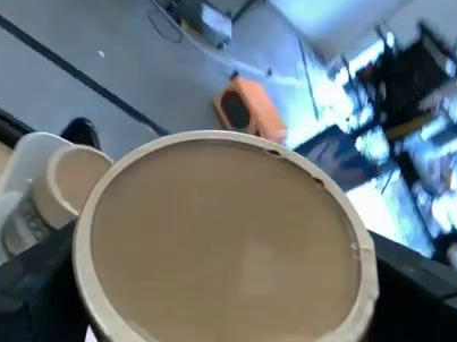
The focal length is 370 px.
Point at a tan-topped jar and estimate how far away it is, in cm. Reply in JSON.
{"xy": [226, 244], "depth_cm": 8.0}
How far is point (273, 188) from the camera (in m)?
0.086
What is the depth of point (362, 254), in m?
0.075
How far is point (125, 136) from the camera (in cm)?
173.3
